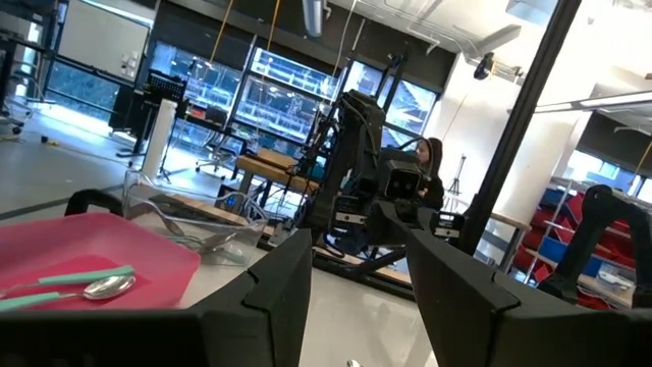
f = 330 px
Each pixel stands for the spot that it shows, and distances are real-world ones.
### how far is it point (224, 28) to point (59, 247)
441.0 cm

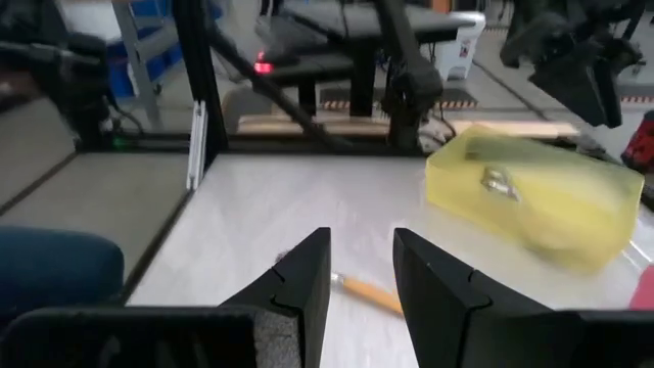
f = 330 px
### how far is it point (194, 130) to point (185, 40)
14.2 cm

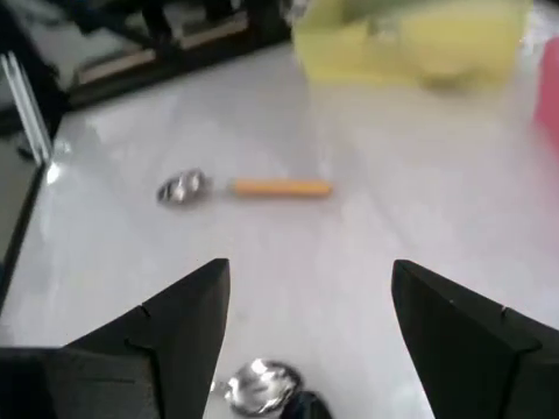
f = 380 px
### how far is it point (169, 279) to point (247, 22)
46.0 cm

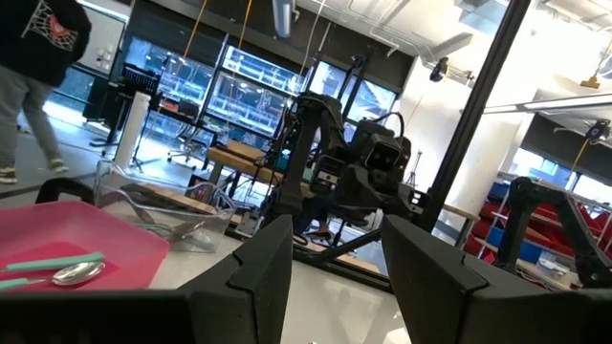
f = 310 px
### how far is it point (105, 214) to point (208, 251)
21.6 cm

